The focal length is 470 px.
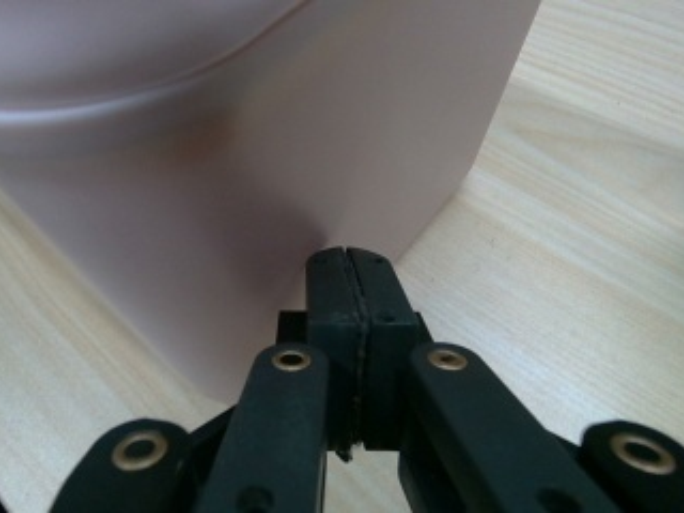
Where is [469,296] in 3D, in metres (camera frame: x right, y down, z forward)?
(0.047, 0.015, 0.179)

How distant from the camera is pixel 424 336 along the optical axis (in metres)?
0.09

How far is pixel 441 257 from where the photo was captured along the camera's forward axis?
0.19 m

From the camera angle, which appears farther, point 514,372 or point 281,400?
point 514,372

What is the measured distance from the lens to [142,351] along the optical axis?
0.16m

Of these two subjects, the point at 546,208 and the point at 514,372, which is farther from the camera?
the point at 546,208

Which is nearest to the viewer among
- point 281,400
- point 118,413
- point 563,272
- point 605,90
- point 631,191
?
point 281,400

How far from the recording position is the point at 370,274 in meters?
0.10

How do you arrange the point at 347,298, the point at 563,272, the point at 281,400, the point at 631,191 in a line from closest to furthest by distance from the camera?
the point at 281,400 < the point at 347,298 < the point at 563,272 < the point at 631,191

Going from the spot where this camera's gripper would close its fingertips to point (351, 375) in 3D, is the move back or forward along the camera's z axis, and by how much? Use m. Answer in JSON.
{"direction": "back", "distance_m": 0.032}

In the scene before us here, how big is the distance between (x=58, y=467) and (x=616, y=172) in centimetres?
24.6

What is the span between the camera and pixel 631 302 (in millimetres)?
181

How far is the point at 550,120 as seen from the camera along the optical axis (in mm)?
230

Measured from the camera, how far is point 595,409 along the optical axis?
159 millimetres

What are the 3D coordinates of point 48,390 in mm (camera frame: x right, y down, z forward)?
(-102, 46, 152)

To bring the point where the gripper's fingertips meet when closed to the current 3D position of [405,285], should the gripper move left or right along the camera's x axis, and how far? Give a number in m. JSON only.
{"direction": "right", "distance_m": 0.025}

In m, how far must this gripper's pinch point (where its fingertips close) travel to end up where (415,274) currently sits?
0.08

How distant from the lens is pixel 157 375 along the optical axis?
0.16 meters

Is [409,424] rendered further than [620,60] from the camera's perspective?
No

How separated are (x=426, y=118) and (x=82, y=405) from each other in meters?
0.14

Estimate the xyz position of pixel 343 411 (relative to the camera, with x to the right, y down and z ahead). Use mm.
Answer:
(0, 27, 82)

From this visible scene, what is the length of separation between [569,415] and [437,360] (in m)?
0.11

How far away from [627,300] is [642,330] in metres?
0.01

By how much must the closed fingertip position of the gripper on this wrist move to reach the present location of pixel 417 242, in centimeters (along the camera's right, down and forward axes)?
(3.1, -1.4, 7.8)

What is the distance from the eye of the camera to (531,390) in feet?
0.53

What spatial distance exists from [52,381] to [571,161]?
23.0 centimetres
